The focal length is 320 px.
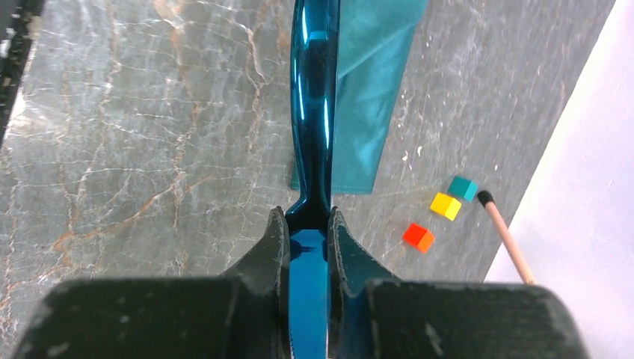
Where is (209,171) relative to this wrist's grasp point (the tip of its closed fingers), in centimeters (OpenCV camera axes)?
(-8.1, -2.4, 10.2)

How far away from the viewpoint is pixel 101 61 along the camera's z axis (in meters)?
0.193

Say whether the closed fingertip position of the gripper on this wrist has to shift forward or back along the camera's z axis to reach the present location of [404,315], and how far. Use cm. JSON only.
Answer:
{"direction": "back", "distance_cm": 11.7}

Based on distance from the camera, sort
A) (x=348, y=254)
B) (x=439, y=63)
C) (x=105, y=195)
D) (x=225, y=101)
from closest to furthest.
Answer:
(x=348, y=254)
(x=105, y=195)
(x=225, y=101)
(x=439, y=63)

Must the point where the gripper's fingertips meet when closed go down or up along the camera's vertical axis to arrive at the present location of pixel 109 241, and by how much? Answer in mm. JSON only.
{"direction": "down", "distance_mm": 26}

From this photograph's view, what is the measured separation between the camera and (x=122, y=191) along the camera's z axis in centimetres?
22.1

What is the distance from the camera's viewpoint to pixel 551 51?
0.499 meters

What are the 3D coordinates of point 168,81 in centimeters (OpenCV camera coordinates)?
(-9.9, -6.7, 21.6)

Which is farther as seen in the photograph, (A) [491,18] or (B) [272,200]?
(A) [491,18]

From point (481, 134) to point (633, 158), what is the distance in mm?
296

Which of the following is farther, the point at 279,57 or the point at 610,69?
the point at 610,69

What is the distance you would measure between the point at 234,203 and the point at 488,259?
52.9cm

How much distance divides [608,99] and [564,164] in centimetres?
12.9

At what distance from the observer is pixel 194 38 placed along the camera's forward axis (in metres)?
0.217

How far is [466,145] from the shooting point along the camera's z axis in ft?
1.451

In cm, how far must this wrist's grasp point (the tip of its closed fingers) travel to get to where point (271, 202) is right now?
14.7

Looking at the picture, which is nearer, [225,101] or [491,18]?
[225,101]

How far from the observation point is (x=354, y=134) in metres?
0.295

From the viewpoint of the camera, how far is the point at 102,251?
225 mm

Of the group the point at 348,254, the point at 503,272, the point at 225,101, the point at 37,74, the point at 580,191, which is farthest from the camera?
the point at 503,272

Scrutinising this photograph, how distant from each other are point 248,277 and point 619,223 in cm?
67.7

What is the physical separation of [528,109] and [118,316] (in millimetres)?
613

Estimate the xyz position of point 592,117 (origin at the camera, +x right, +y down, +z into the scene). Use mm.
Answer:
(498, -114, 576)

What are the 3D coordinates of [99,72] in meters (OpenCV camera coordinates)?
(-0.131, -0.066, 0.194)

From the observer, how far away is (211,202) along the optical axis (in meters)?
0.259

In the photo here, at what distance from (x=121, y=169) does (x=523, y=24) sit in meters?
0.508

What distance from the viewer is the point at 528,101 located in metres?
0.504
